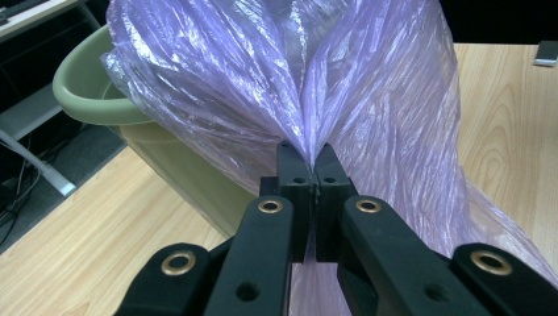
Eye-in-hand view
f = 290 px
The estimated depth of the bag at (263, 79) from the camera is 4.7 inches.
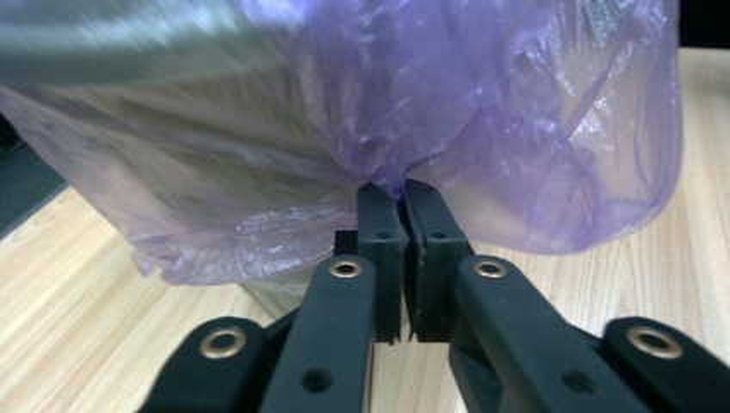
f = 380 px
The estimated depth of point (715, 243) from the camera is 9.5 inches.
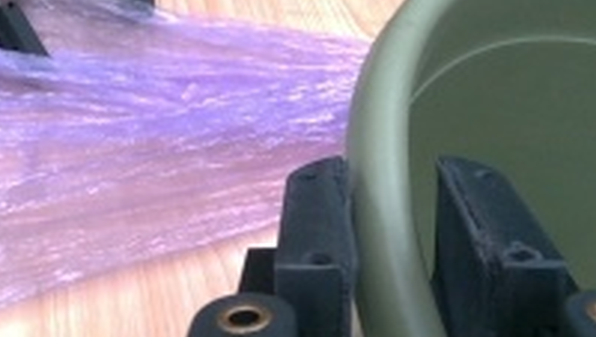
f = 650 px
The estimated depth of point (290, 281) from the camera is 2.9 inches.
